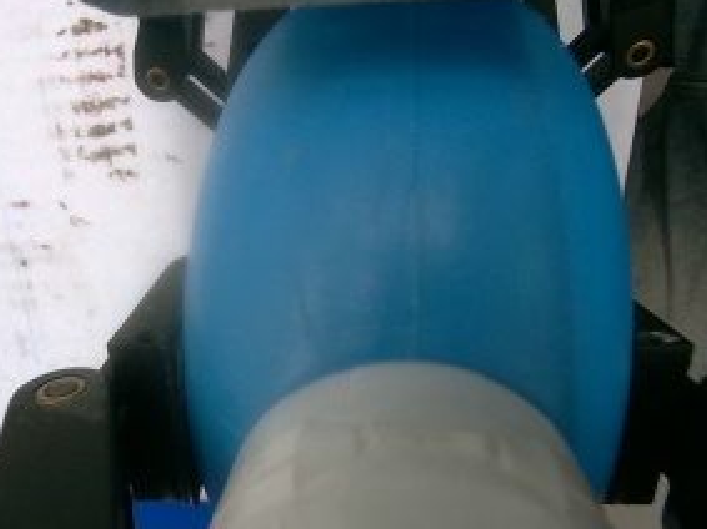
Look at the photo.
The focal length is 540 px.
In the real scene, the spot at pixel x=540, y=140 and the pale whitish cap at x=415, y=470 are separated by 4.3 cm, point to point.
Along the camera's viewing axis, the spot at pixel x=321, y=113 is 6.9 cm out.
Along the camera's viewing axis, the pale whitish cap at x=415, y=470 is 5.0 cm out.
In camera coordinates, the spot at pixel x=440, y=273 has a depth of 6.6 cm.
From where the picture was taken, the spot at pixel x=301, y=215 is about 6.8 cm away.
In this image, the depth of the spot at pixel x=700, y=480 is roughly 7.0 cm.
The distance from the camera to the spot at pixel x=18, y=383 is 30.1 cm.
